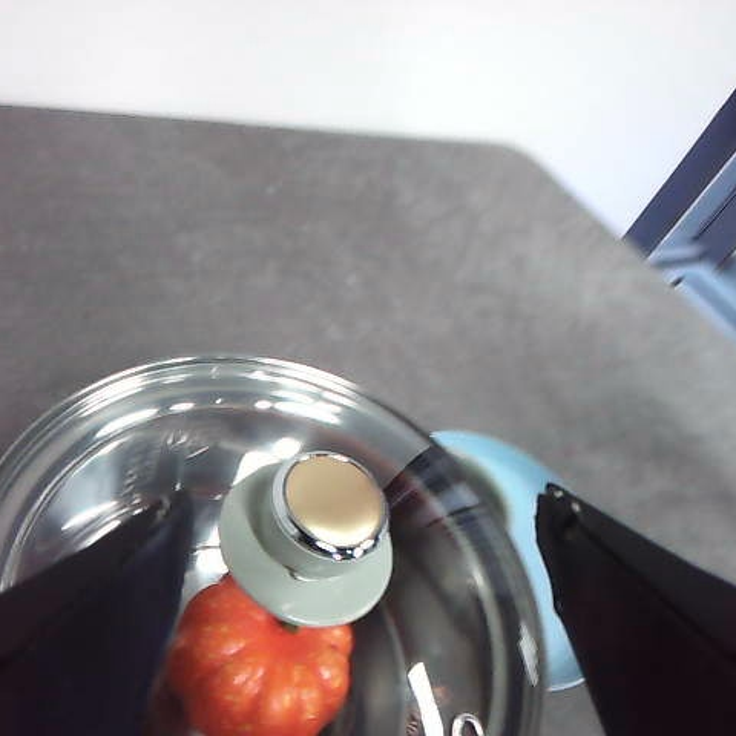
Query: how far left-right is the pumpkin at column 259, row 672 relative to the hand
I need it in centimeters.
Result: left by 4.3 centimeters
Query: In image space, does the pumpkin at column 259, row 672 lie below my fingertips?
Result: yes
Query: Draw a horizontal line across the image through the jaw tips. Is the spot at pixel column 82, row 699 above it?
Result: no
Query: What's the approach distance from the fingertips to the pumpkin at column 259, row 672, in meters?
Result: roughly 0.105 meters
